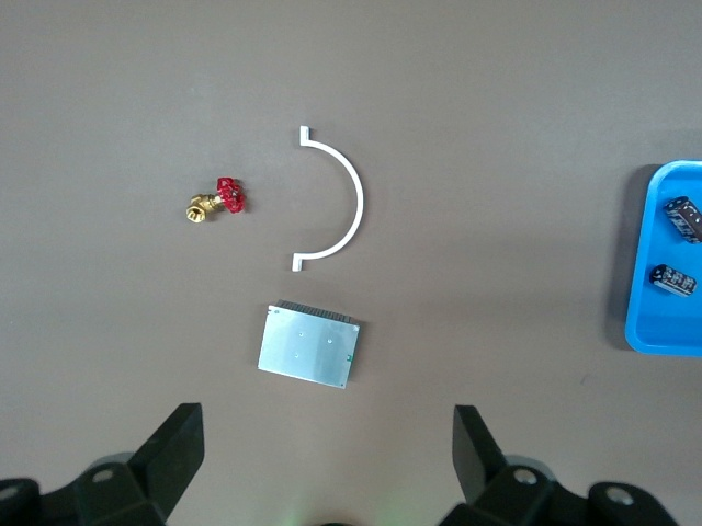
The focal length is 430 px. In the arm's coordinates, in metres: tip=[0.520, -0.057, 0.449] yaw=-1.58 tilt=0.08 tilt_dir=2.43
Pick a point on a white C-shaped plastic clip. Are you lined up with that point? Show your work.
White C-shaped plastic clip: pixel (298, 256)
Going straight down, the gripper lands at: (363, 264)
Offset right in the picture ≈ -0.089 m
Offset up in the picture ≈ 0.015 m
Picture right, in the arm's axes = (cos(yaw), sin(yaw)) = (cos(-1.58), sin(-1.58)) = (-0.009, -1.000)
Picture up, in the arm's axes = (-sin(yaw), cos(yaw)) = (1.000, -0.009)
Move = offset right * picture right + offset up * picture up = -0.089 * (-0.009, -1.000) + 0.015 * (1.000, -0.009) = (0.016, 0.089) m
Target = tip + move = (0.520, -0.057) + (0.016, 0.089) = (0.536, 0.032) m
Length of the move = sqrt(0.016^2 + 0.089^2) = 0.090 m
Lined up (within 0.02 m)? 0.090 >= 0.02, so no
